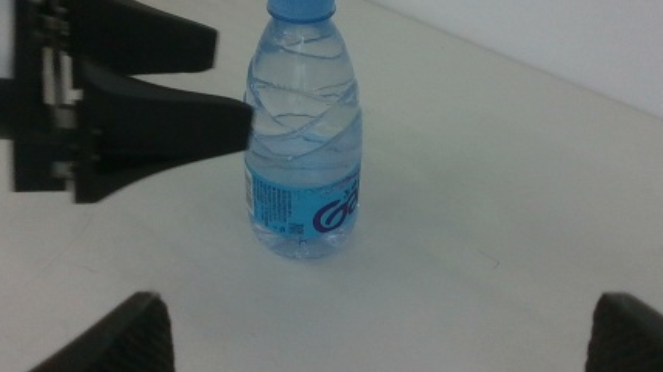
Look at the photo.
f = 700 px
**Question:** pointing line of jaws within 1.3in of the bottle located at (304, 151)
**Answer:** No.

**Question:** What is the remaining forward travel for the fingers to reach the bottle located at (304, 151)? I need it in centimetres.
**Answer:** The approach depth from the fingertips to the bottle located at (304, 151) is about 23.1cm.

